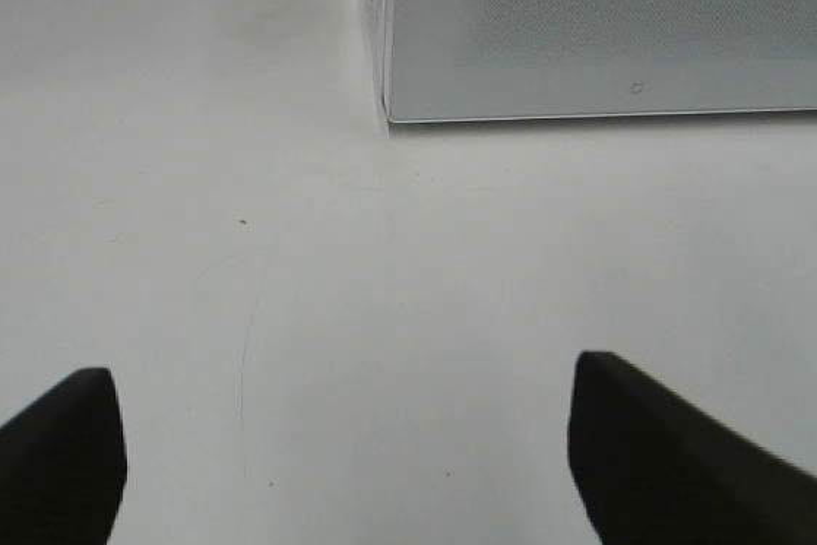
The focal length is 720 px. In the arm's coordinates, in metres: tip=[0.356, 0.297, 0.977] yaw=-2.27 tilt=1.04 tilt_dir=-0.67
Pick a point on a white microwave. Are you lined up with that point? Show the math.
White microwave: pixel (500, 22)
Where the gripper would land, going straight down: below the picture
Gap right in the picture ≈ 0.096 m
Gap up in the picture ≈ 0.354 m
Picture right, in the arm's axes = (cos(yaw), sin(yaw)) = (cos(-2.27), sin(-2.27)) = (-0.644, -0.765)
Picture up, in the arm's axes = (-sin(yaw), cos(yaw)) = (0.765, -0.644)
Move = gap right * picture right + gap up * picture up = 0.096 * (-0.644, -0.765) + 0.354 * (0.765, -0.644) = (0.209, -0.301) m
Target = tip + move = (0.356, 0.297) + (0.209, -0.301) = (0.565, -0.004) m
Distance to move = sqrt(0.209^2 + (-0.301)^2) = 0.366 m
Lined up (within 0.02 m)? 0.366 >= 0.02, so no
